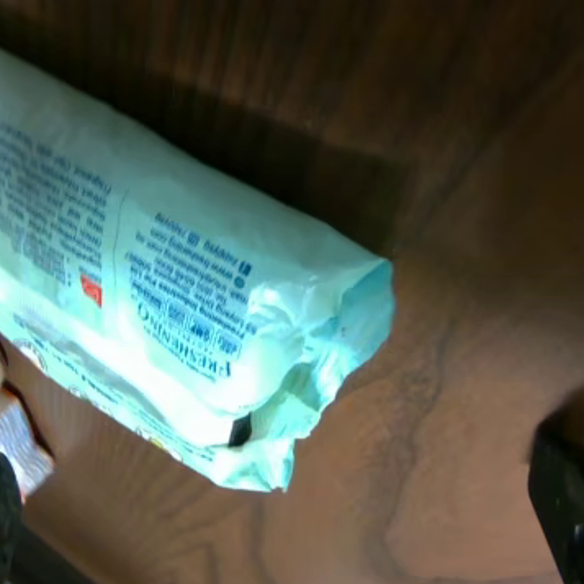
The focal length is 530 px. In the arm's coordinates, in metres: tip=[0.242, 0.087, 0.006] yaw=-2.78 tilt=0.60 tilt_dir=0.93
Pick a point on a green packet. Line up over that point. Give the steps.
Green packet: at (188, 301)
Going straight down, the gripper lands at: (286, 458)
Offset right in the image ≈ -0.017 m
Offset up in the image ≈ 0.033 m
Image right, in the arm's axes = (cos(yaw), sin(yaw)) = (cos(-2.78), sin(-2.78)) = (-0.935, -0.354)
Image up, in the arm's axes = (-sin(yaw), cos(yaw)) = (0.354, -0.935)
Move = offset right × image right + offset up × image up = -0.017 × (-0.935, -0.354) + 0.033 × (0.354, -0.935) = (0.028, -0.025) m
New position = tip + move = (0.242, 0.087) + (0.028, -0.025) = (0.270, 0.062) m
Length of the move = √(0.028² + (-0.025)²) = 0.038 m
Lined up before moving (within 0.02 m)? 0.038 ≥ 0.02, so no
